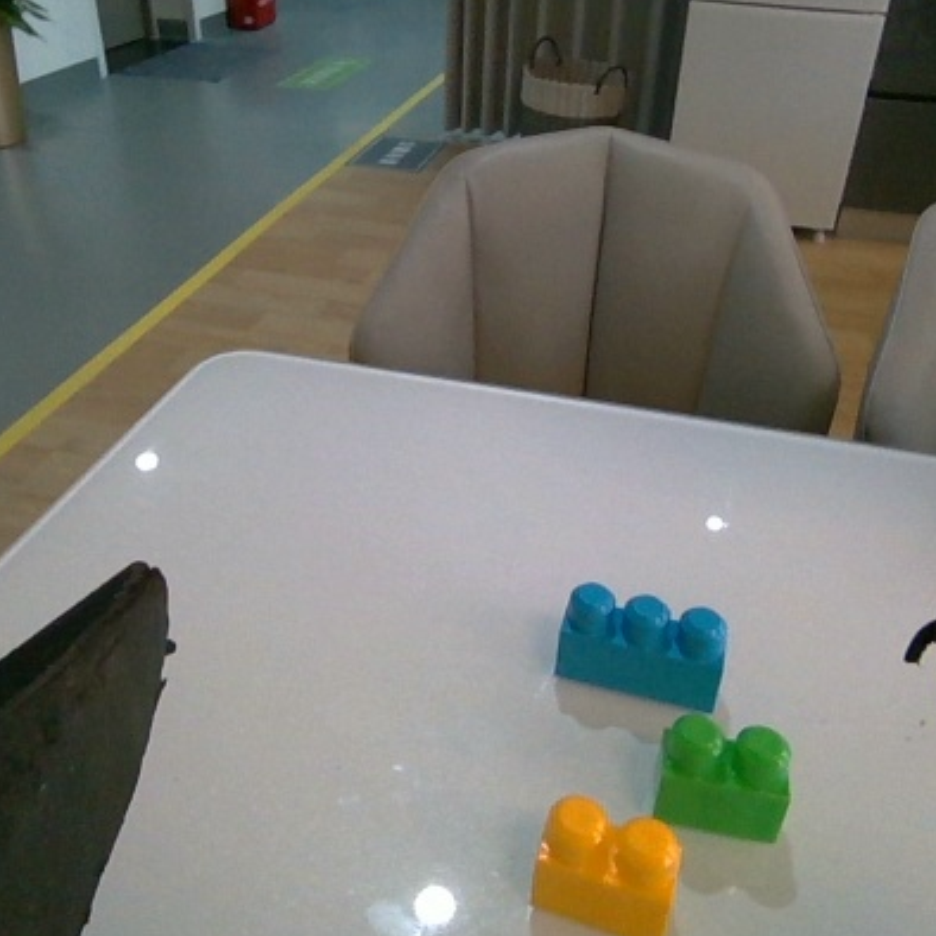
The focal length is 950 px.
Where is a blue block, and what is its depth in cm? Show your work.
Position in the image: (642, 652)
Edges: (561, 626), (723, 664)
Apparent size = √((723 − 561)² + (664 − 626)²) = 166 px
Actual size ≈ 9.3 cm
Distance from the camera = focal length × actual size / apparent size = 950 × 9.3 / 166 = 53.2 cm
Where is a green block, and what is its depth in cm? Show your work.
Position in the image: (721, 785)
Edges: (660, 763), (790, 790)
Apparent size = √((790 − 660)² + (790 − 763)²) = 133 px
Actual size ≈ 6.3 cm
Distance from the camera = focal length × actual size / apparent size = 950 × 6.3 / 133 = 45.0 cm
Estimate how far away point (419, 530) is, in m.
0.705
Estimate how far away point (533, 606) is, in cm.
63.4
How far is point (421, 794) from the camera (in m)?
0.506
